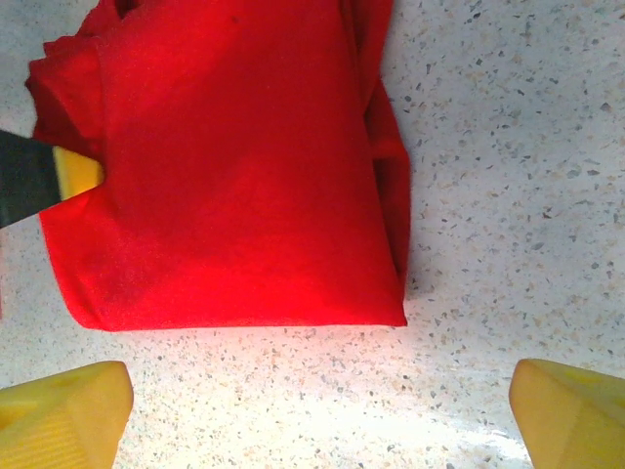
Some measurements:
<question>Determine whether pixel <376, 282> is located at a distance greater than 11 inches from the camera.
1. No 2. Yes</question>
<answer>1</answer>
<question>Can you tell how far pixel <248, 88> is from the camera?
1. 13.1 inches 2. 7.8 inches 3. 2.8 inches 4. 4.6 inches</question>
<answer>2</answer>
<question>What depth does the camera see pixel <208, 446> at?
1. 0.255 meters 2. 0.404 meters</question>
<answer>1</answer>
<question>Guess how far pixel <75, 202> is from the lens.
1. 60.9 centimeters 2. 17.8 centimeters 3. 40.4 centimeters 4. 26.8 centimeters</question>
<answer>4</answer>
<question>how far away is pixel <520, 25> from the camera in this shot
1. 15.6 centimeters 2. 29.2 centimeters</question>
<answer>1</answer>
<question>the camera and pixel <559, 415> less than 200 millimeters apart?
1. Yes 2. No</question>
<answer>1</answer>
